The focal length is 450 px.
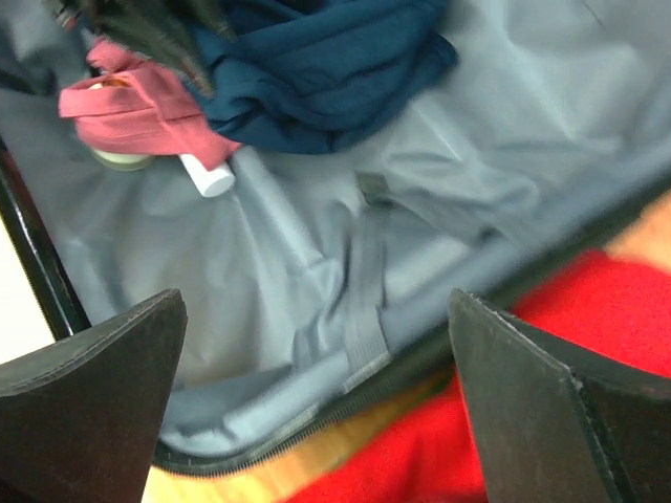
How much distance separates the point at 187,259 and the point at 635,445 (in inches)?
12.04

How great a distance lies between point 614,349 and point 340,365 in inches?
5.12

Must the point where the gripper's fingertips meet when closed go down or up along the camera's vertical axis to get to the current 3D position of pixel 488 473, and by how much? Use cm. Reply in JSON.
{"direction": "down", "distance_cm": 4.0}

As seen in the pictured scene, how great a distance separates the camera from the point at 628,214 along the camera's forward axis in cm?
22.8

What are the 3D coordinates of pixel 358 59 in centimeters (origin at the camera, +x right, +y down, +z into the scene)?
(1.6, -13.6, 31.7)

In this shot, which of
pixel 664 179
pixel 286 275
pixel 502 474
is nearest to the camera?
pixel 502 474

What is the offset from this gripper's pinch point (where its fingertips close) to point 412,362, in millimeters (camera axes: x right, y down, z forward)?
(50, 37, 72)

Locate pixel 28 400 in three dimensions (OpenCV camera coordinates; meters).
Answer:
(-0.049, 0.024, 0.069)

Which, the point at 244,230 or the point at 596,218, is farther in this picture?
the point at 244,230

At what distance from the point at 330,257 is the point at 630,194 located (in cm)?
18.1

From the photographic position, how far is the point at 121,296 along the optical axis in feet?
0.917

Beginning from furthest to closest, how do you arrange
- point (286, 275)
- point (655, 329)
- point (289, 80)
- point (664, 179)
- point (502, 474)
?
1. point (286, 275)
2. point (289, 80)
3. point (664, 179)
4. point (655, 329)
5. point (502, 474)

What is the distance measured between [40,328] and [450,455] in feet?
1.129

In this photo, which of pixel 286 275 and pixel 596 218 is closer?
pixel 596 218

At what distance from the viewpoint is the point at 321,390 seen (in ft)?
0.767

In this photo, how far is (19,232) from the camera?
10.16 inches

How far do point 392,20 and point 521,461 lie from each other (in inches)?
11.86

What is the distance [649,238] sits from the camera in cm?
33.1

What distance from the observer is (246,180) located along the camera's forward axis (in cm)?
35.1

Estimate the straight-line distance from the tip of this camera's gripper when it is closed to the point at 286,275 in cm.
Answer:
19.0

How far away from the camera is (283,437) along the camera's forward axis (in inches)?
8.65

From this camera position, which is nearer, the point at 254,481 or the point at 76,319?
the point at 76,319

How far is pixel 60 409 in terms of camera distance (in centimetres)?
7.8

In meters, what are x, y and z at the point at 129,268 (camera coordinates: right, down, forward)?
(-0.139, 0.012, 0.296)

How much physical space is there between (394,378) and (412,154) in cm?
18.5

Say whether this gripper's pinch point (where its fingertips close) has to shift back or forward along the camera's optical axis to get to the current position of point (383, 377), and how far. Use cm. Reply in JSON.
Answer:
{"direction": "forward", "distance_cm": 7.1}

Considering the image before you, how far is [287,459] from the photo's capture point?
32.9cm
